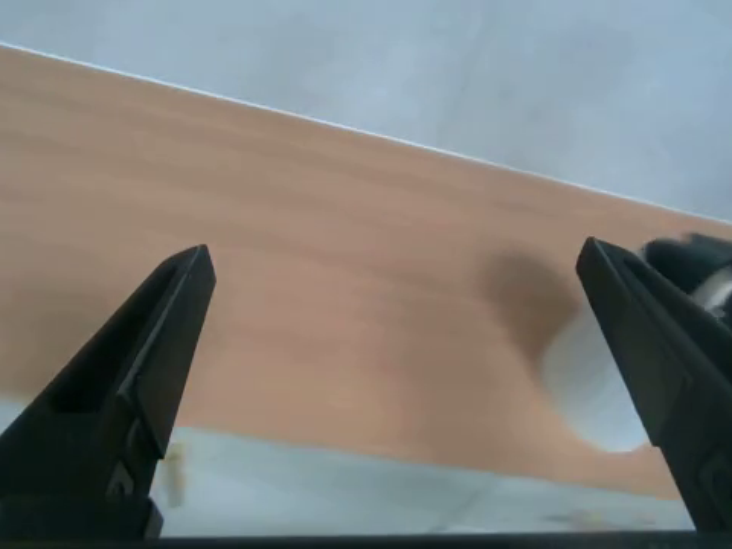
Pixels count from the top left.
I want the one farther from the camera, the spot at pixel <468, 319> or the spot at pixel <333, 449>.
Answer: The spot at pixel <468, 319>
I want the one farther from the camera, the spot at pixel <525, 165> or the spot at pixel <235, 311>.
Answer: The spot at pixel <525, 165>
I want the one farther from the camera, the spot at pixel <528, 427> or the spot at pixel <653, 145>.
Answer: The spot at pixel <653, 145>
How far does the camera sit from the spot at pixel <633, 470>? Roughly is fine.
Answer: 22 inches
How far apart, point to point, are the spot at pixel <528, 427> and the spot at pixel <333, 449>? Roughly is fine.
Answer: 9 inches
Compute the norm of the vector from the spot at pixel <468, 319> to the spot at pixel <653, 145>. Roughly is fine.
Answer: 22 inches
